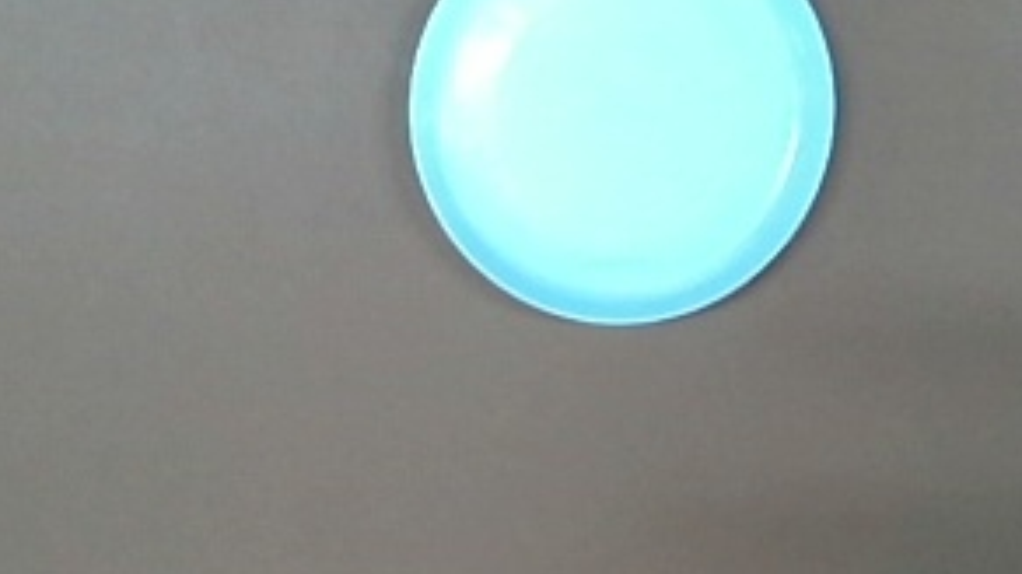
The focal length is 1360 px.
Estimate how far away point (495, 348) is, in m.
0.631
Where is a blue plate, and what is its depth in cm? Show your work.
Location: (621, 113)
Opposite edges: (411, 108), (834, 108)
Span in the image = 834 - 411 = 423 px
True span ~ 18.7 cm
Depth = focal length * true span / span in the image = 1360 * 18.7 / 423 = 60.1 cm
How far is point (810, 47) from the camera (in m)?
0.590
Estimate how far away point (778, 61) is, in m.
0.595
